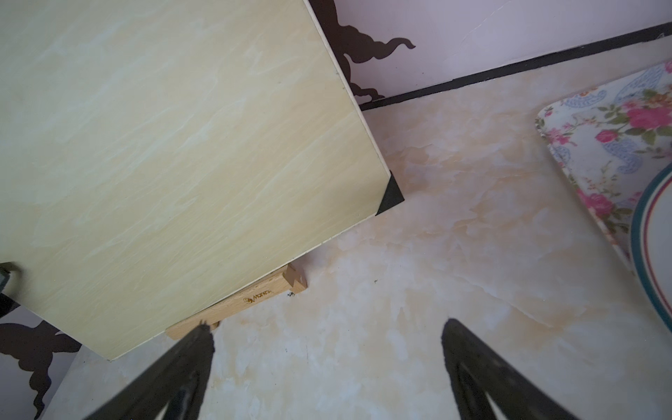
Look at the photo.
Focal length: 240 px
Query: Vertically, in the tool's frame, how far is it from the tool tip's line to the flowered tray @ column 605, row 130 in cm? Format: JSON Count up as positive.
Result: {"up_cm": 4.6}
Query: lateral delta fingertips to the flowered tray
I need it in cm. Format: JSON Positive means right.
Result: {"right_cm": 25.7}
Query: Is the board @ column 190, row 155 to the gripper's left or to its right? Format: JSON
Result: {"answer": "left"}
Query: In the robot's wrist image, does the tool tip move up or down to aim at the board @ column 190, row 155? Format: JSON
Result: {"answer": "up"}
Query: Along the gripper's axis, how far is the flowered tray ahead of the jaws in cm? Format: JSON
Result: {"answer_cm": 16.2}
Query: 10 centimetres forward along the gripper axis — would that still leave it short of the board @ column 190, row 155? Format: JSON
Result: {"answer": true}
